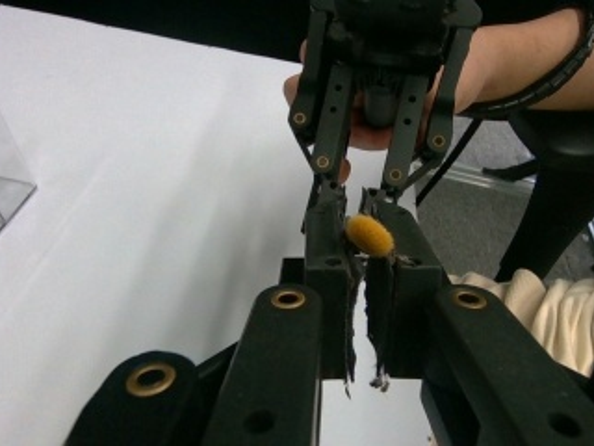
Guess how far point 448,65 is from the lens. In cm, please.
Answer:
16.9 centimeters
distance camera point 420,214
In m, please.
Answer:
1.223 meters
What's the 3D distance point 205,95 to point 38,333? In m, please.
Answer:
0.279 meters
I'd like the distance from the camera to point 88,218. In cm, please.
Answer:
32.0 centimeters
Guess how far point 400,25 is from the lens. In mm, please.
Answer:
169 millimeters
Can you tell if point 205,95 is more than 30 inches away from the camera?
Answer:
no
